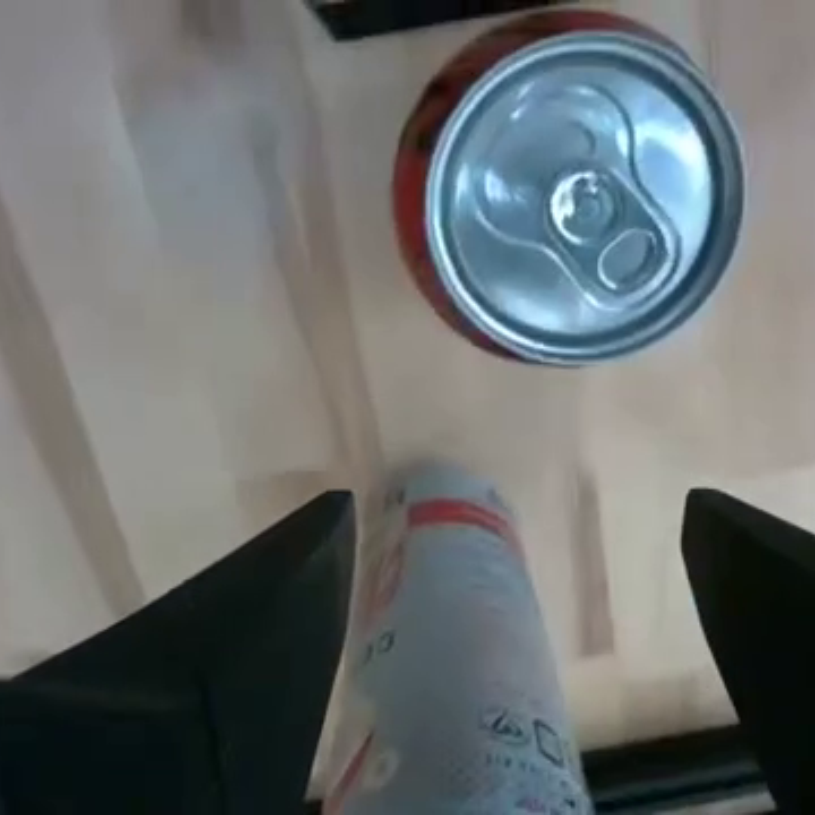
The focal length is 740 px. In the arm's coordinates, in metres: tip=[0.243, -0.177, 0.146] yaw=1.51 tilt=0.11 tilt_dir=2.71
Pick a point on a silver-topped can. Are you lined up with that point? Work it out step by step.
Silver-topped can: at (569, 161)
Spot straight below the gripper: (480, 346)
Error right in the picture ≈ 0.007 m
Error up in the picture ≈ 0.053 m
Picture right, in the arm's axes = (cos(yaw), sin(yaw)) = (cos(1.51), sin(1.51)) = (0.061, 0.998)
Picture up, in the arm's axes = (-sin(yaw), cos(yaw)) = (-0.998, 0.061)
Move = error right × picture right + error up × picture up = 0.007 × (0.061, 0.998) + 0.053 × (-0.998, 0.061) = (-0.052, 0.010) m
New position = tip + move = (0.243, -0.177) + (-0.052, 0.010) = (0.191, -0.167) m
Length of the move = √((-0.052)² + 0.010²) = 0.053 m
Lined up (within 0.02 m)? 0.053 ≥ 0.02, so no
